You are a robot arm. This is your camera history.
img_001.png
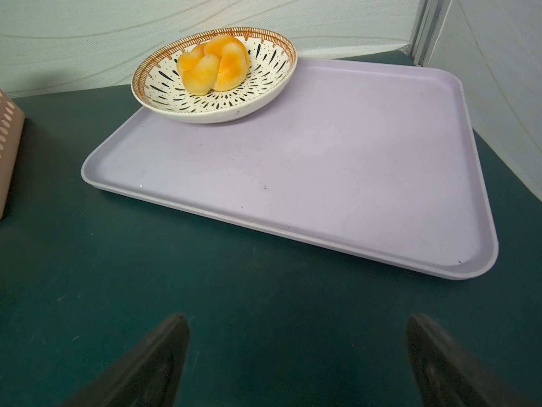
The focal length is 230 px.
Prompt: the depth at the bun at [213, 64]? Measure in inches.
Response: 11.7 inches

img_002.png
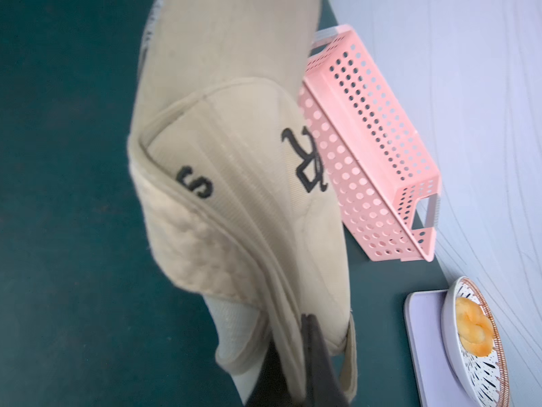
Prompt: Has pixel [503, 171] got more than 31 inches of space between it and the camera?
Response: no

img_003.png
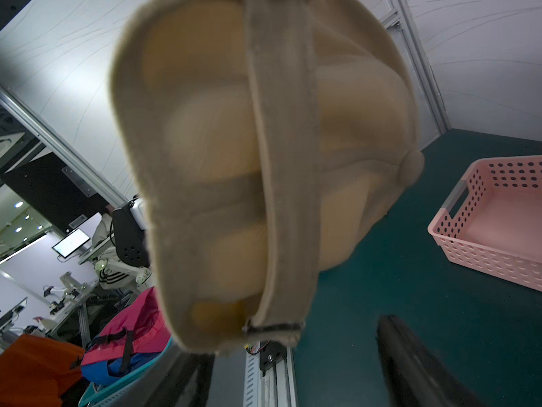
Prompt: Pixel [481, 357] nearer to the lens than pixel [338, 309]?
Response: yes

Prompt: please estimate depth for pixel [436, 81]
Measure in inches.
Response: 26.5 inches

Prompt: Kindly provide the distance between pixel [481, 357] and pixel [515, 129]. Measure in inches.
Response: 22.3 inches

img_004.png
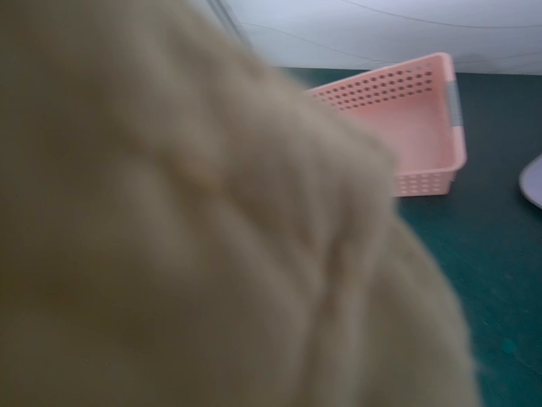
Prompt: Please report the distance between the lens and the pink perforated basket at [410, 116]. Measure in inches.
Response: 16.7 inches

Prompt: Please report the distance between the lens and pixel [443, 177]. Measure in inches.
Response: 11.6 inches

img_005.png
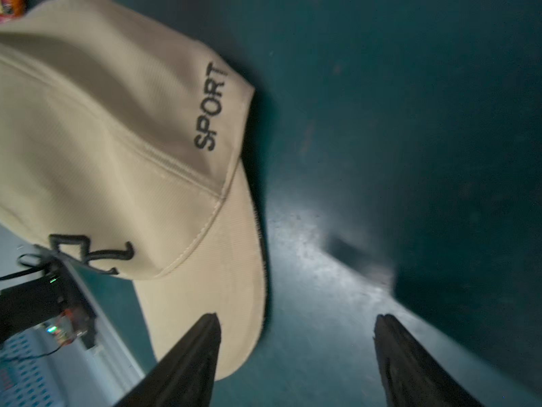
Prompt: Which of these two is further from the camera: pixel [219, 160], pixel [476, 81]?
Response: pixel [219, 160]

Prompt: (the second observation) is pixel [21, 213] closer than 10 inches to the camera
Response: yes

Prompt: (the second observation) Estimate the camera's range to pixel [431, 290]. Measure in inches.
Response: 17.5 inches

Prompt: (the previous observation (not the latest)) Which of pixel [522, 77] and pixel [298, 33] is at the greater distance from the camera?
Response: pixel [298, 33]

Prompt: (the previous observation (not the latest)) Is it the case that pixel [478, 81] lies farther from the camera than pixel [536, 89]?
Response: yes

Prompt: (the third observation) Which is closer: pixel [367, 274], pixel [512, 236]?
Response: pixel [512, 236]

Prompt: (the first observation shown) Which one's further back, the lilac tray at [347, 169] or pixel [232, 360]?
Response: the lilac tray at [347, 169]

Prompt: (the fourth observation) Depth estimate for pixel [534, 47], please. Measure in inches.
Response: 12.8 inches

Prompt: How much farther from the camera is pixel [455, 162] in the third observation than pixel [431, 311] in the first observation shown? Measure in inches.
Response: 18.3 inches

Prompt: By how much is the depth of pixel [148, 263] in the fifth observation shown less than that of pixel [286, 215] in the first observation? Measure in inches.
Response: 1.7 inches

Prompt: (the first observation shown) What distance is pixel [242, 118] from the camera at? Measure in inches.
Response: 11.9 inches

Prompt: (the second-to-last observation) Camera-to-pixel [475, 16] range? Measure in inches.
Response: 13.6 inches

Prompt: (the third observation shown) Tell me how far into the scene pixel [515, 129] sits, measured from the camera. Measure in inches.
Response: 21.3 inches

